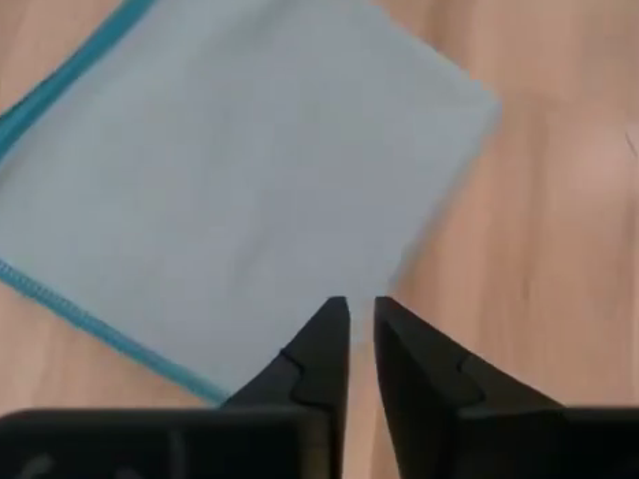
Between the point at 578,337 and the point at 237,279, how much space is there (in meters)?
0.177

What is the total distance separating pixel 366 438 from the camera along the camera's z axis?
194 millimetres

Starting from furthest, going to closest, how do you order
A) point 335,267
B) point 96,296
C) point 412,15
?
point 412,15, point 335,267, point 96,296

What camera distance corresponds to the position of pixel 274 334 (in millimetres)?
193

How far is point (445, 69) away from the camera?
0.235 meters

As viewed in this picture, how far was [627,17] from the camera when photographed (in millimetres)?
273

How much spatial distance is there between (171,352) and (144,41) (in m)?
0.139

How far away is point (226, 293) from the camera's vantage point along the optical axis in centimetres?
19.1

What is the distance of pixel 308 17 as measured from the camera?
0.221 meters

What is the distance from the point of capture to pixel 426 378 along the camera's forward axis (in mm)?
68

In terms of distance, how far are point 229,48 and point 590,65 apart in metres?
0.210

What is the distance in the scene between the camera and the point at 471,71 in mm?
239

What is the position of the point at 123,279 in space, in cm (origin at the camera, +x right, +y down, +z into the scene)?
(-8.1, 1.7, 18.2)

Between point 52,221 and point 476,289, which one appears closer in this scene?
point 52,221

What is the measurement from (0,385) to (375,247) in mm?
162

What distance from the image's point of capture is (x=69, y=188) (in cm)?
18.3

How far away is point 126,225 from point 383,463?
0.499ft

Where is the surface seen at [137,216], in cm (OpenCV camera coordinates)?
(-7.7, -1.0, 18.7)

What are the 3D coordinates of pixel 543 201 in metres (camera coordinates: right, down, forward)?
(0.121, -0.020, 0.237)

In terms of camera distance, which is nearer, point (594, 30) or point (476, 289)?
point (476, 289)

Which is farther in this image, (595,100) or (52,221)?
(595,100)

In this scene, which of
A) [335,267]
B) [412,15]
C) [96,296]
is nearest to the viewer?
[96,296]

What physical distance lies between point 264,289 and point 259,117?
0.263 feet
